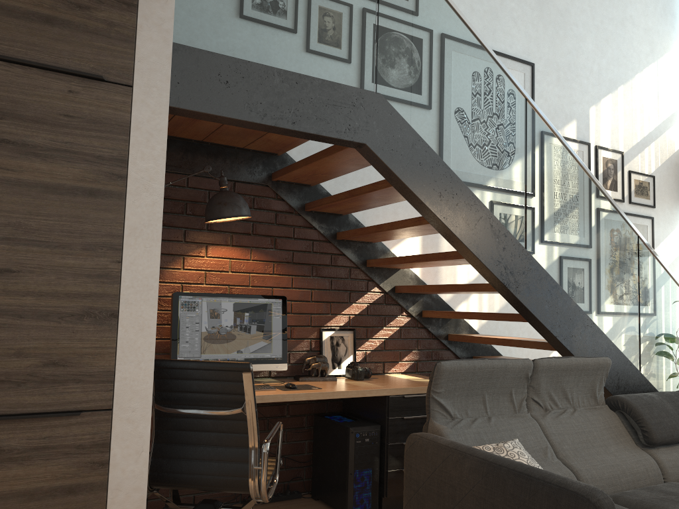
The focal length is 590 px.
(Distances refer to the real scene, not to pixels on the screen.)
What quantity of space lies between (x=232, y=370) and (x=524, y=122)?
2226mm

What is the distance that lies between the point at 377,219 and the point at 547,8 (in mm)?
2756

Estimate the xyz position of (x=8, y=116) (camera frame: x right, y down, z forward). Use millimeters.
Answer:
(-1084, -451, 1929)

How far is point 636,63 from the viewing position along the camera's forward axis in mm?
5958

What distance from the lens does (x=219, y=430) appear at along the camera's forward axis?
2464mm

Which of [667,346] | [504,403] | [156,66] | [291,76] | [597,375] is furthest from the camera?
[667,346]

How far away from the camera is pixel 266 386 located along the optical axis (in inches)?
131

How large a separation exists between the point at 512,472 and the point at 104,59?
2108 mm

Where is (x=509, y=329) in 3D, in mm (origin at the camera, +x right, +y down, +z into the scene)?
(1405, 622, 4857)

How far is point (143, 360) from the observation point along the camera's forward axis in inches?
82.4

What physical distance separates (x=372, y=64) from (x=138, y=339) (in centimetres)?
173

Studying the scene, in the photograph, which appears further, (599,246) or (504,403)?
(599,246)

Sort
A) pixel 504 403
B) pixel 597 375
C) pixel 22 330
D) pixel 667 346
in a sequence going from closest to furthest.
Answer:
1. pixel 22 330
2. pixel 504 403
3. pixel 597 375
4. pixel 667 346

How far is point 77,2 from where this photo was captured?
6.75 ft

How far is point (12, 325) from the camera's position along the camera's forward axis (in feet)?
6.22

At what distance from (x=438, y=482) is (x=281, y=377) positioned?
1557mm

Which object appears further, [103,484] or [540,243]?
[540,243]

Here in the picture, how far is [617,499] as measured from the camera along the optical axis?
2695mm

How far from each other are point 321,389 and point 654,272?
7.86 ft

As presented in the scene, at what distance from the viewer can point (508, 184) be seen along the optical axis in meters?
3.33

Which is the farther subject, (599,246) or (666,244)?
(666,244)

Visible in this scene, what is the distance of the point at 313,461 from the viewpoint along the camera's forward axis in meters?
3.76

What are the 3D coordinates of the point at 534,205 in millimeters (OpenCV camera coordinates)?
(1134, -288, 3427)
